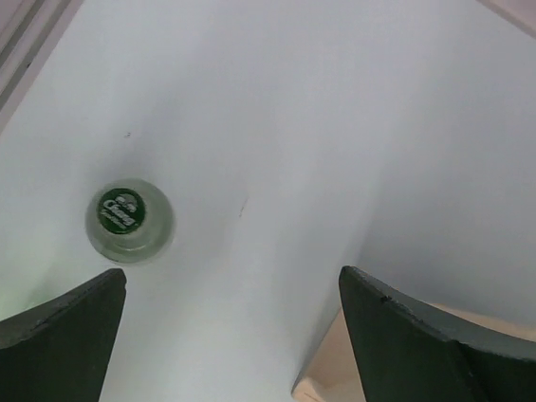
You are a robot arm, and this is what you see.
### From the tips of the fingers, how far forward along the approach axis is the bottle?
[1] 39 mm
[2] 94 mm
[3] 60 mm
3

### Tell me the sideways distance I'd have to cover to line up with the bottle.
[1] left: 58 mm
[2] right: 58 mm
1

